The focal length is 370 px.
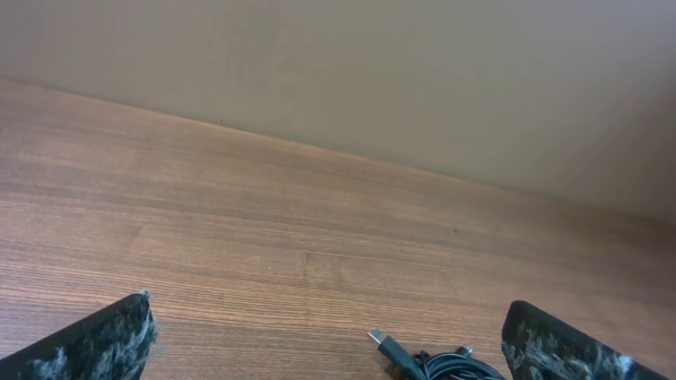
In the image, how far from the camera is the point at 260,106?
0.597 m

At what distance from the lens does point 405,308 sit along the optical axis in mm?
363

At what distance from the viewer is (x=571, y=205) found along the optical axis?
0.765m

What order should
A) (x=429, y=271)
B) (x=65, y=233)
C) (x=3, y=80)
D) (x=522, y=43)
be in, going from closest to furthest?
1. (x=65, y=233)
2. (x=429, y=271)
3. (x=3, y=80)
4. (x=522, y=43)

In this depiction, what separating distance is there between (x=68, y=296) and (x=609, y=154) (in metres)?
0.907

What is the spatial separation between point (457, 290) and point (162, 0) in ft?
1.763

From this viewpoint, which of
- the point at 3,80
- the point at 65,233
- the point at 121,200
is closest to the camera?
the point at 65,233

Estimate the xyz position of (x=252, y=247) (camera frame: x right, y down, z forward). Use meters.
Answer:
(-0.087, 0.058, 0.371)

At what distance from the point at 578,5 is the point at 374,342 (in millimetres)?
608

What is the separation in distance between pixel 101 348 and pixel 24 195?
0.361 metres

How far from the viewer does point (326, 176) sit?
54.9 cm

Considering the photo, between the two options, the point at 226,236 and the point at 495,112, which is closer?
the point at 226,236

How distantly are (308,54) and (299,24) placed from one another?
0.046 meters

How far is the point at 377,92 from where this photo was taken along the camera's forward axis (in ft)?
2.002

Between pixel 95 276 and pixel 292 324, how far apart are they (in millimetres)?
162

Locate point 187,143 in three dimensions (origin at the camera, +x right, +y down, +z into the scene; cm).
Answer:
(-21.2, -6.6, 51.1)

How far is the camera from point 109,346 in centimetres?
7.7

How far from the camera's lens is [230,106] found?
59.0 cm

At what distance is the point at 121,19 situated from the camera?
502 millimetres

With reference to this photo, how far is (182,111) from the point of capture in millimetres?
582

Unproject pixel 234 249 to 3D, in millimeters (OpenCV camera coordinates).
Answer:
(-102, 59, 362)

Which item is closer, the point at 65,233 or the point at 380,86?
the point at 65,233

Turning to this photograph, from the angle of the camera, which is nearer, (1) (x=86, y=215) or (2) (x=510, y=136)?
(1) (x=86, y=215)
